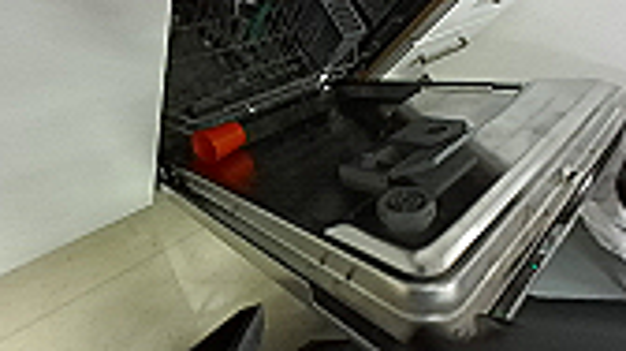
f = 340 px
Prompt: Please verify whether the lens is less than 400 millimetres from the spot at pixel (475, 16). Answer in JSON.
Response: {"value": false}

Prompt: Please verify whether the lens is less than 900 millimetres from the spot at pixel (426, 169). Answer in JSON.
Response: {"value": true}

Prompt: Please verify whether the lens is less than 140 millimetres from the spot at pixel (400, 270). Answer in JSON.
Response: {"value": false}

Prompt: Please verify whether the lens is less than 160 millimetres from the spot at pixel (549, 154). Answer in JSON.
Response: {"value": false}

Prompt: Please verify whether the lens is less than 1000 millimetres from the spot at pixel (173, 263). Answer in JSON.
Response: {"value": true}

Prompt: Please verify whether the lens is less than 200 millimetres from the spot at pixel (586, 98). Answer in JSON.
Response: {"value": false}

